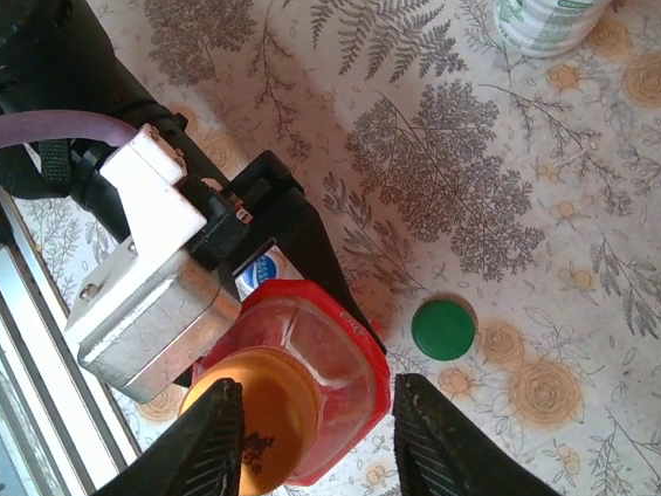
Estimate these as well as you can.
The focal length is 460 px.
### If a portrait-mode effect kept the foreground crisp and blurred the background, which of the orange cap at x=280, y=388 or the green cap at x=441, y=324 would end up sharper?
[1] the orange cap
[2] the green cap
1

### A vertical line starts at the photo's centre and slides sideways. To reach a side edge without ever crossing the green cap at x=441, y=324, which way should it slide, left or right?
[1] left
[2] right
1

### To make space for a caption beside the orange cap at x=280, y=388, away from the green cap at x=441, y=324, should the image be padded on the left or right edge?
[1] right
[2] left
2

